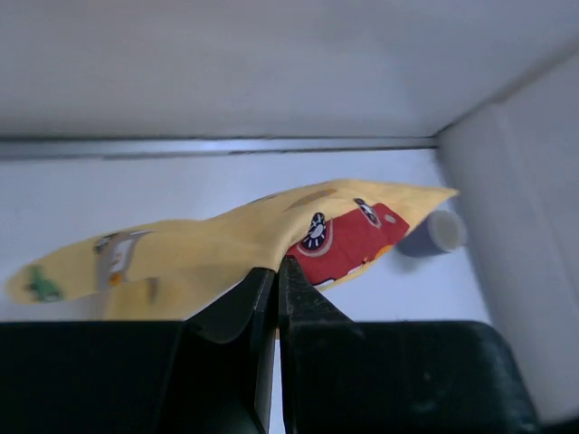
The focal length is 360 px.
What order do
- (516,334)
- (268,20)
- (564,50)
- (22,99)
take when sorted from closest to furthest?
(268,20) < (22,99) < (564,50) < (516,334)

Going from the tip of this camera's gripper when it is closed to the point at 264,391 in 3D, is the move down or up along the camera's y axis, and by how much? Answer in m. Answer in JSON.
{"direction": "down", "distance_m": 0.032}

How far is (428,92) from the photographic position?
1.973 ft

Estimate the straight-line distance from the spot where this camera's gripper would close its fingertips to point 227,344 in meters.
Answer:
0.100

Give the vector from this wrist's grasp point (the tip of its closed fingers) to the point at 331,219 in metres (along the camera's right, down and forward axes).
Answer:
(0.023, -0.017, 0.005)

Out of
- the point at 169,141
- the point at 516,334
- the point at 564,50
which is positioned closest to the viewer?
the point at 169,141

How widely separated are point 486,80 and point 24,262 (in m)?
0.735

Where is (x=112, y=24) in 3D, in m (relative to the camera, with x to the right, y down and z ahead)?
(-0.161, -0.177, 0.314)

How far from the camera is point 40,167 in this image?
429mm

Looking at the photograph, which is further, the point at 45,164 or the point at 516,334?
the point at 516,334

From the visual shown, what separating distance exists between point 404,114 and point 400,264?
0.284 meters

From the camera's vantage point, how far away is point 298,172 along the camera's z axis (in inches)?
24.01

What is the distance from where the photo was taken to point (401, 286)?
0.652 m

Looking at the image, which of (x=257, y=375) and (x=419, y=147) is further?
(x=419, y=147)

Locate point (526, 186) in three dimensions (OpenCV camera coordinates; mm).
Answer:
(493, -75, 738)

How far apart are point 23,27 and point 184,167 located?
9.63 inches

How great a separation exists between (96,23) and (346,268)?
1.045 ft

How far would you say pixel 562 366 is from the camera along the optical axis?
71.2cm

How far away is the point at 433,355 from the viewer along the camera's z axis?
1.25 inches

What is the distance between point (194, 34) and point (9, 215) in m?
0.294

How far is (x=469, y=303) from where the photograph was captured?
0.729 meters

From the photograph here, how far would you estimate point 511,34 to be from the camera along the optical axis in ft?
1.597

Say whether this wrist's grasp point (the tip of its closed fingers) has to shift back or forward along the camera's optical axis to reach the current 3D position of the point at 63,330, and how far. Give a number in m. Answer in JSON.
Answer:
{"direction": "back", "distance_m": 0.116}

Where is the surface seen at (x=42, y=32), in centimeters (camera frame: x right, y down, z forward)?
(-21.7, -16.5, 30.5)

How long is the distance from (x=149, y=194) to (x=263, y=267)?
0.404 metres

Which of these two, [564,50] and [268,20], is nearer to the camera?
[268,20]

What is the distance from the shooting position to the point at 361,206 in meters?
0.166
